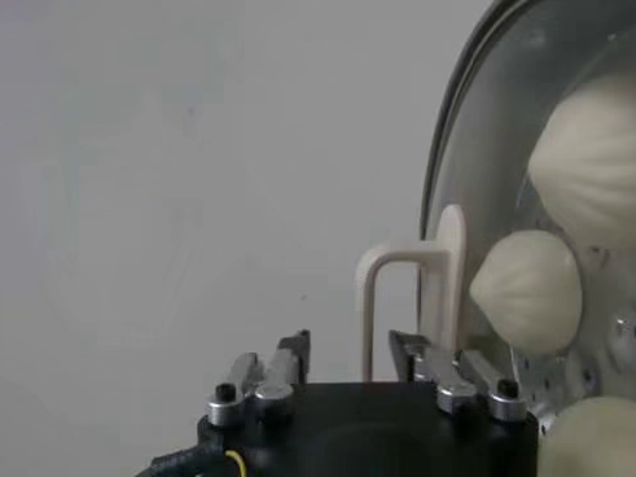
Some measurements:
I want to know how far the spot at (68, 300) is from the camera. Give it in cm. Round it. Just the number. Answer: 54
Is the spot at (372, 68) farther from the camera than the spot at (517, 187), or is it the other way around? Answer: spot at (372, 68)
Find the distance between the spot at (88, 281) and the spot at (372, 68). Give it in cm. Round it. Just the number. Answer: 43
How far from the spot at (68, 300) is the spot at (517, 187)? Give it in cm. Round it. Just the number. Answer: 53
